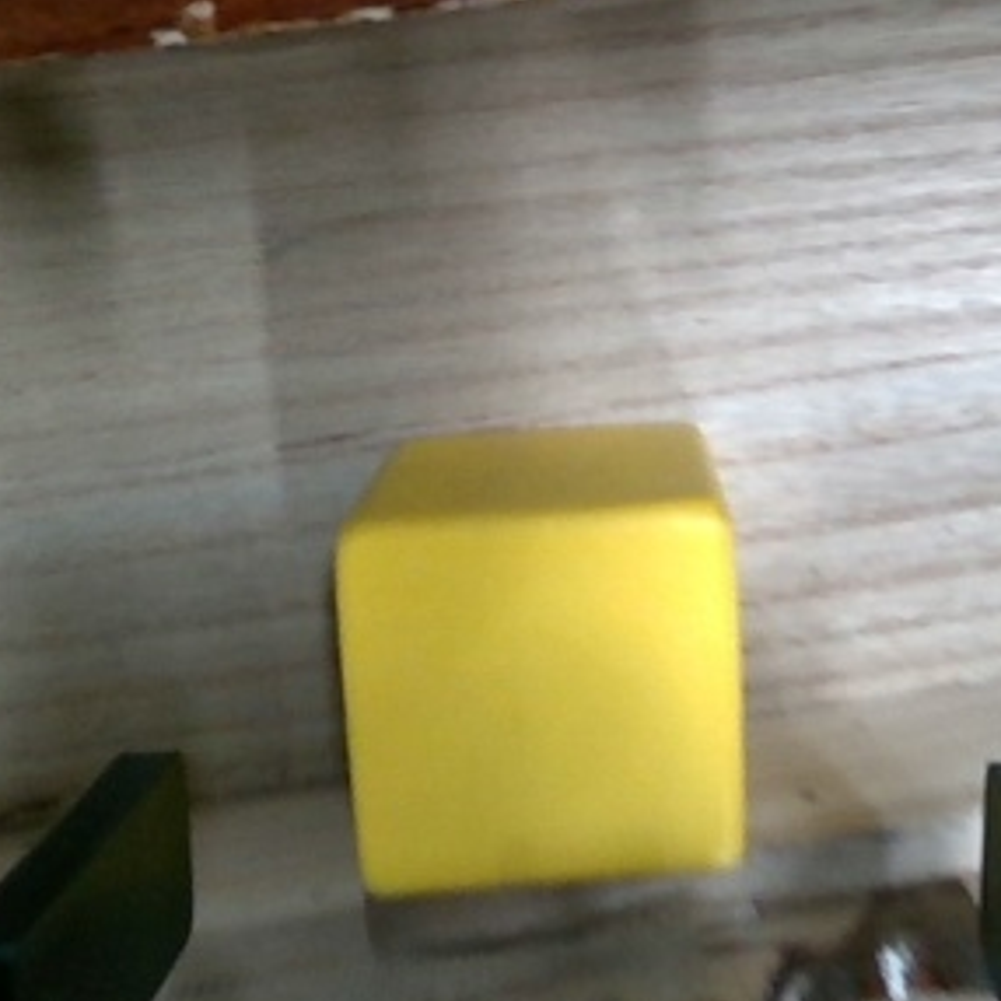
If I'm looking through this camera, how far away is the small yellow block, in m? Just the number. 0.169
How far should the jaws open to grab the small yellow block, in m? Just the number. 0.050
